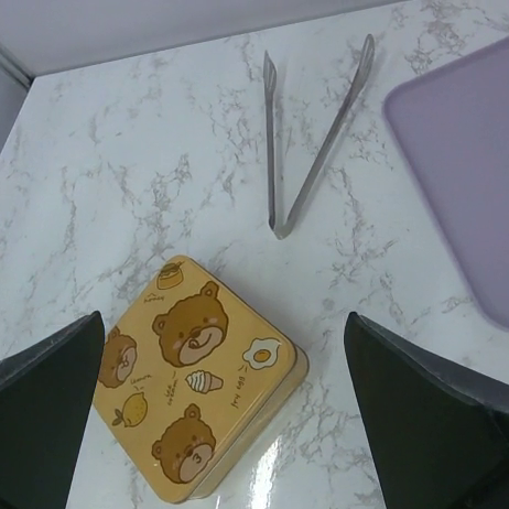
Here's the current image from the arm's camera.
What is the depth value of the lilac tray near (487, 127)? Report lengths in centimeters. 44.2 centimeters.
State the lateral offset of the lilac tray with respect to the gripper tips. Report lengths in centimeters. 27.4 centimeters to the right.
